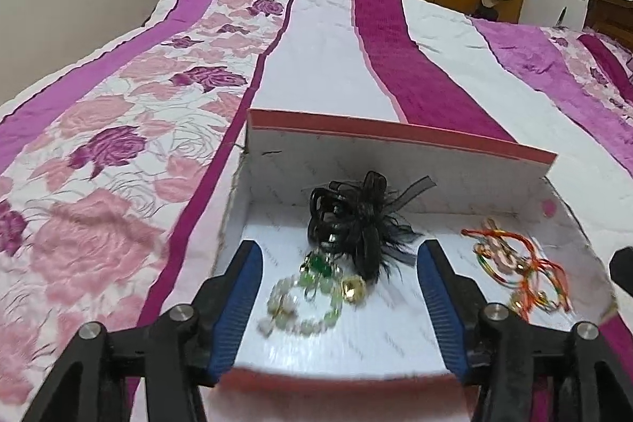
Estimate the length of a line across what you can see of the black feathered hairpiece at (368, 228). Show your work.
Physical size ≈ 7.9 cm
Opposite edges: (363, 278), (374, 172)
Apparent size = √((374 − 363)² + (278 − 172)²) = 107 px
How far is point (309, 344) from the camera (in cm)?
17.4
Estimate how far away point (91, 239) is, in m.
0.201
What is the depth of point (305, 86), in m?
0.485
